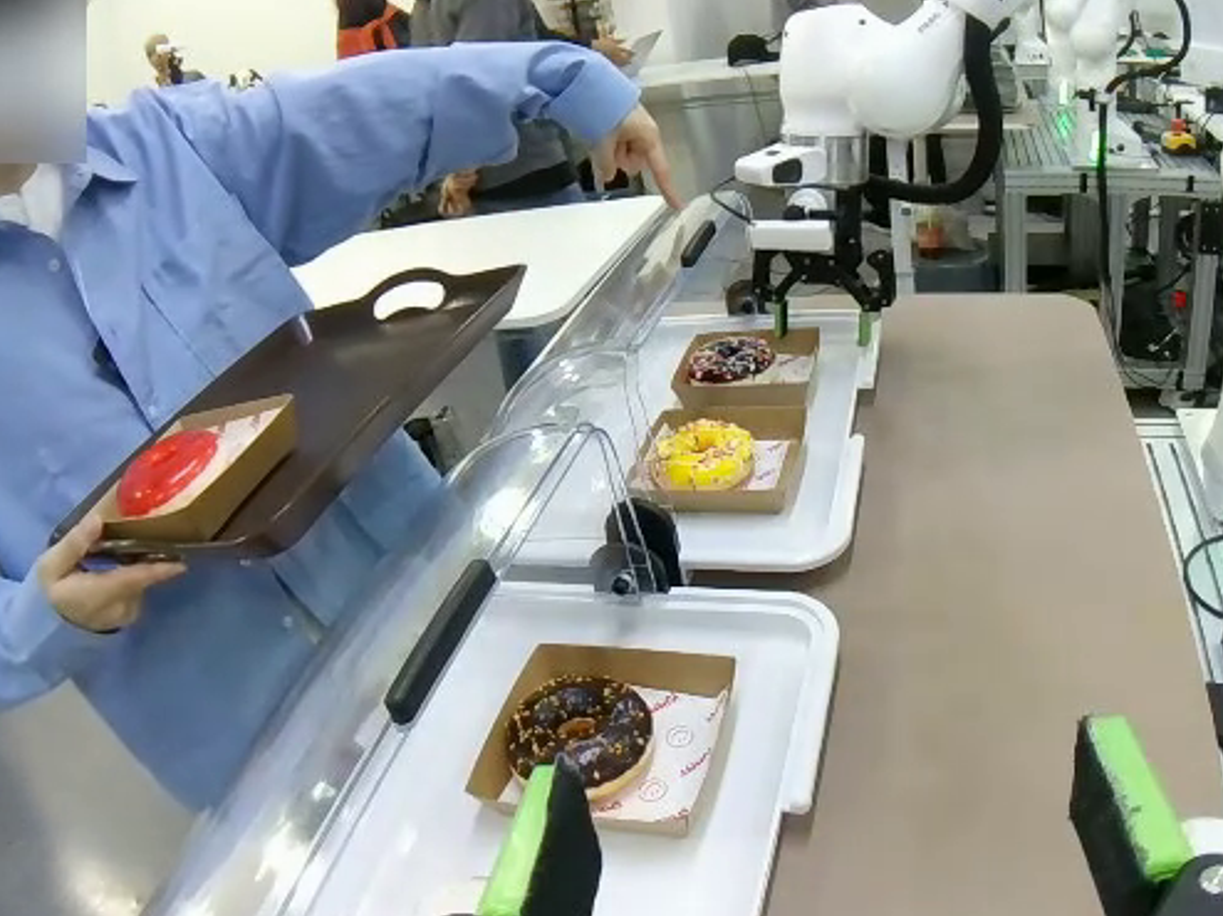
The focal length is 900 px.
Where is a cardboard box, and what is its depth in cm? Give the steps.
Location: (763, 422)
Endpoints: (640, 456), (804, 462)
Apparent size = sqrt((804 - 640)^2 + (462 - 456)^2) = 164 px
Real size: about 14.3 cm
Distance = focal length * real size / apparent size = 900 * 14.3 / 164 = 78.5 cm
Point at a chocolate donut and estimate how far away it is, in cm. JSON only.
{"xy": [587, 719], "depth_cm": 54.4}
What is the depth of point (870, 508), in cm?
73.9
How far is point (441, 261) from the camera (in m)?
1.58
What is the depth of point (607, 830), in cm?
49.1
